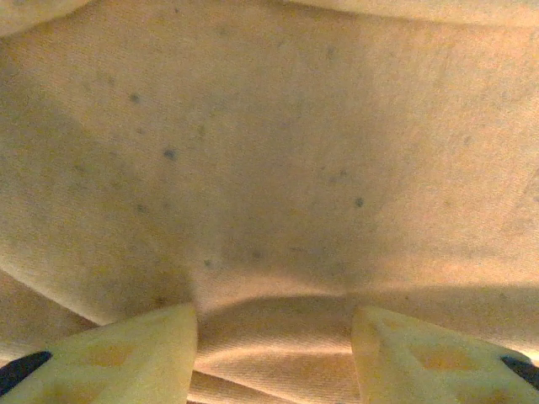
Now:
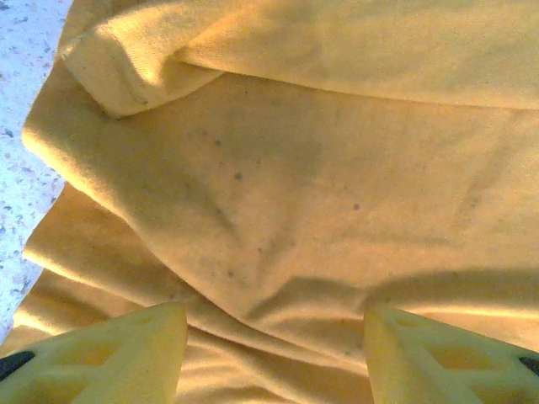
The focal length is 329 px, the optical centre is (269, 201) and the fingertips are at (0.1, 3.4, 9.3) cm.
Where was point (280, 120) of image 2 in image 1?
[234, 62]
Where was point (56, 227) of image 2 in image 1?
out of view
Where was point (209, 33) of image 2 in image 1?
out of view
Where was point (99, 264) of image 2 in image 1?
out of view
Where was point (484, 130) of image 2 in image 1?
out of view
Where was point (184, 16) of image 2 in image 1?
out of view
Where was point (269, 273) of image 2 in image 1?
[222, 295]
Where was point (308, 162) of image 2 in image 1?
[283, 130]
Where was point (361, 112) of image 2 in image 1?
[371, 48]
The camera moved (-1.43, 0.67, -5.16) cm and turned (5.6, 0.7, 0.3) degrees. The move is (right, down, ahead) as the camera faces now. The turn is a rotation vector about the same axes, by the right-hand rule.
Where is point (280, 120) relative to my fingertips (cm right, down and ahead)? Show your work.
Same point in image 1: (234, 62)
Lens distortion: small
Without the rotation = (234, 62) rotated by (-5.6, -0.7, -0.3) degrees = (231, 99)
Shift in x = 231 - 280 = -49 px
Pixels from centre = 231 - 269 = -38 px
Depth = (focal length * move right - pixels from centre * move ahead) / shift = (329 * (-1.43) - (-38) * (-5.16)) / (-49) = (-470.47 - 196.08) / (-49) = -666.55 / (-49) = 13.6 cm
Right of the camera = (x - centre x) * depth / focal length = (280 - 269) * 13.6 / 329 = 0.5 cm
Down from the camera = (y - centre y) * depth / focal length = (120 - 201) * 13.6 / 329 = -3.3 cm
From the fingertips = (right, down, depth) - fingertips = (0.5, -3.3, 13.6) - (0.1, 3.4, 9.3) = (0.4, -6.7, 4.3) cm
If I closed now, would that point be between the fingertips? no
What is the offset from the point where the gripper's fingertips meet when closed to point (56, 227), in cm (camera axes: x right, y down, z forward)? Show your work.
Same point in image 1: out of view, so can't triangulate
Depth by eye ≈ 13.1 cm
Right of the camera = (x - centre x) * depth / focal length = (56 - 269) * 13.1 / 329 = -8.5 cm
Down from the camera = (y - centre y) * depth / focal length = (227 - 201) * 13.1 / 329 = 1.0 cm
From the fingertips = (right, down, depth) - fingertips = (-8.5, 1.0, 13.1) - (0.1, 3.4, 9.3) = (-8.6, -2.4, 3.8) cm
If I closed now, would that point be between the fingertips? no
